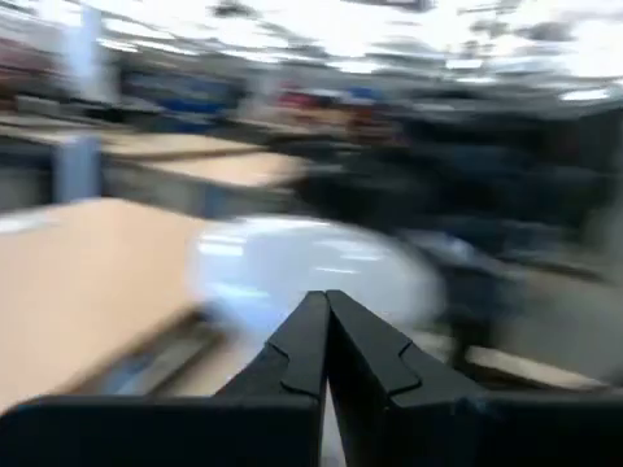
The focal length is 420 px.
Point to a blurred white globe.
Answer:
(314, 265)

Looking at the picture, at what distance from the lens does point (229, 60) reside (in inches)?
182.22

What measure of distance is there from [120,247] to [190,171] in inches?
53.41

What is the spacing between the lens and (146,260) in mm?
976

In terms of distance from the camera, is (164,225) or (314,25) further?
(314,25)

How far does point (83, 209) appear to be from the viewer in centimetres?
129.5

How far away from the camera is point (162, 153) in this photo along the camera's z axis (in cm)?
253.2

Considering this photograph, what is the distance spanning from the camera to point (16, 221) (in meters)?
1.095

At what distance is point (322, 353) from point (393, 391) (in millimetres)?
15

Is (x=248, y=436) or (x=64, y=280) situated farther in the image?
(x=64, y=280)

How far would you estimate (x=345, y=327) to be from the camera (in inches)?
3.23

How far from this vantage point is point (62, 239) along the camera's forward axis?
3.361 feet

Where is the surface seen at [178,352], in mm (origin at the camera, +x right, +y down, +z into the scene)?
(-194, 173, 599)

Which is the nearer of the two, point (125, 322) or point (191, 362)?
point (191, 362)

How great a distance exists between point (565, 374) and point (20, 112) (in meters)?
3.769

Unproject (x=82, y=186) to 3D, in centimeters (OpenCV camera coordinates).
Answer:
(-116.4, -24.0, 207.1)

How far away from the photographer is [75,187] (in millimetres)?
2074

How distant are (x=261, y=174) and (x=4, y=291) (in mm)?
1897
